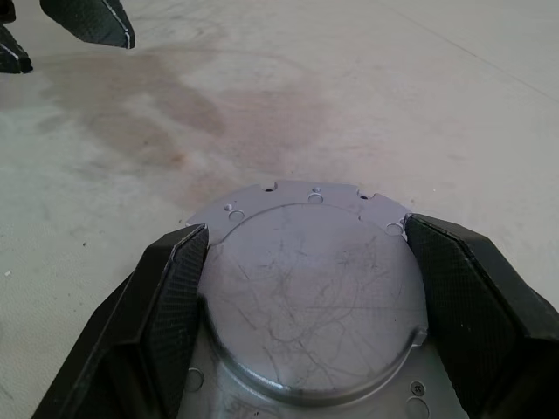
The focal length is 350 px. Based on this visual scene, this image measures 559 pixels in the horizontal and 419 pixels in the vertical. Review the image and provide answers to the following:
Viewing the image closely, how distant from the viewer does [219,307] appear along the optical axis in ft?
0.279

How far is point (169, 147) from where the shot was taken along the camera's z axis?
0.182 m

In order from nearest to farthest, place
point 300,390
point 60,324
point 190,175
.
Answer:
point 300,390, point 60,324, point 190,175

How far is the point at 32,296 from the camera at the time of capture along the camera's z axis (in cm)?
12.2

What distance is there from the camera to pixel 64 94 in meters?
0.207

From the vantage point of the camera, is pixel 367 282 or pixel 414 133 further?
pixel 414 133

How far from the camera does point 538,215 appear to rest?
156mm

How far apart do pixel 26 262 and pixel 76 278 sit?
0.023 m

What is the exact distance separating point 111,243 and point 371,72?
200mm

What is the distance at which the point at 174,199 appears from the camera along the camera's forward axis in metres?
0.159

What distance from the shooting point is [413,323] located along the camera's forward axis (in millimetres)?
81

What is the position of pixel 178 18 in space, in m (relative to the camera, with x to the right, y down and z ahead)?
(-0.078, -0.153, 0.276)

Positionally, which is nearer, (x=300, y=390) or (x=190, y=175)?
(x=300, y=390)

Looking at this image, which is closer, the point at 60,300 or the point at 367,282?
the point at 367,282

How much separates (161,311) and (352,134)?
0.161 metres

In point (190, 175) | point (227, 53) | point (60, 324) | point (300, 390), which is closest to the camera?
point (300, 390)

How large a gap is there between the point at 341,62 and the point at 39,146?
0.648ft

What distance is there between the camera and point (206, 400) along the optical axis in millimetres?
75

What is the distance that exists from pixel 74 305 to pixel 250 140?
114 millimetres

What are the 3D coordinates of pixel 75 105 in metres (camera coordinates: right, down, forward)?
(-0.118, -0.061, 0.201)

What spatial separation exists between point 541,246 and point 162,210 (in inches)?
6.45

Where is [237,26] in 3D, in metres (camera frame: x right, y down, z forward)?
(-0.030, -0.145, 0.272)

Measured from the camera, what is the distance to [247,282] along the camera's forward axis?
9.0cm
